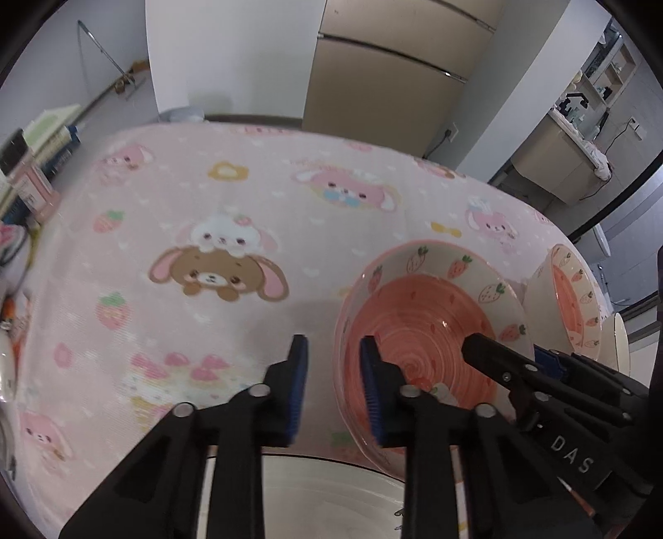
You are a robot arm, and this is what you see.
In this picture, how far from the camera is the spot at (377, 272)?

Roughly 12.3 centimetres.

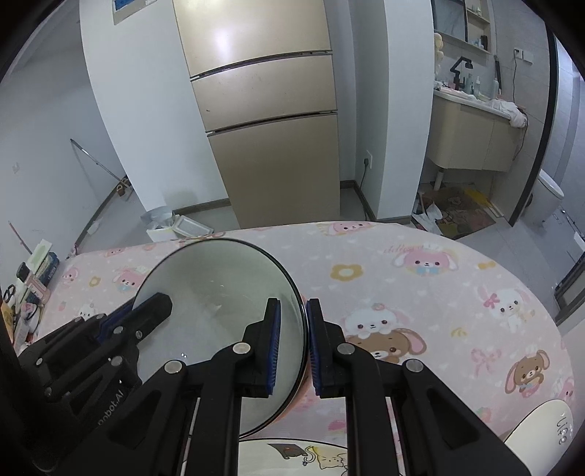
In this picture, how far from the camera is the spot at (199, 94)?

Roughly 64.8 centimetres.

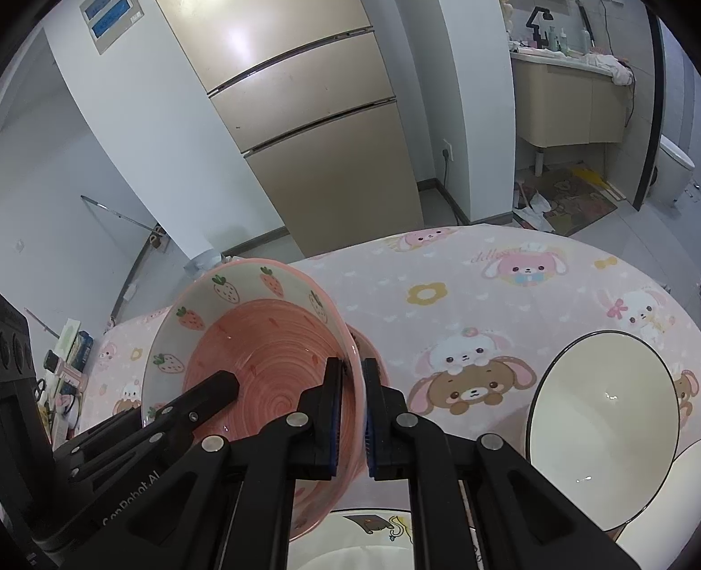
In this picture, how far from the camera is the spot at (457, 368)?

Roughly 19.1 centimetres.

